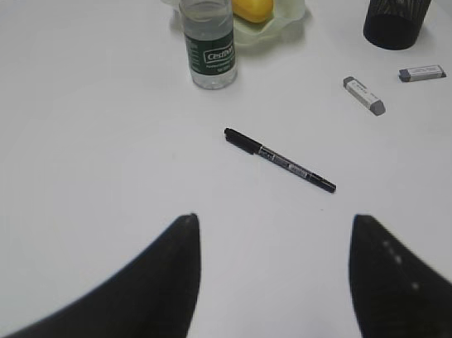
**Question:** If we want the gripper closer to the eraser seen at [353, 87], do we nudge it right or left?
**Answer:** right

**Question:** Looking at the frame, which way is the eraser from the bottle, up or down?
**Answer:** down

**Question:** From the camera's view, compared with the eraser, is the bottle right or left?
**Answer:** left

